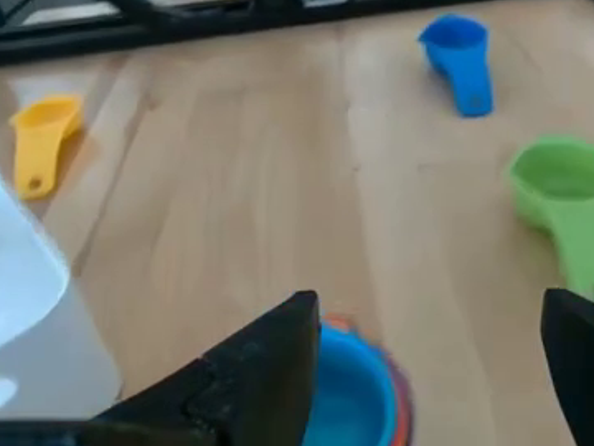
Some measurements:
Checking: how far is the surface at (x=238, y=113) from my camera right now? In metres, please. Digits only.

0.503

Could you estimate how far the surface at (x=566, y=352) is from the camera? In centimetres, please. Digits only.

8.7

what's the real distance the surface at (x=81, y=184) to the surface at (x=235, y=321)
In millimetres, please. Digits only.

213

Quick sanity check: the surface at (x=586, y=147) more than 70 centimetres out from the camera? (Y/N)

N

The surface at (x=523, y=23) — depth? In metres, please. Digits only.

0.553

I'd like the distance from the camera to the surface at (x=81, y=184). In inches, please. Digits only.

18.0

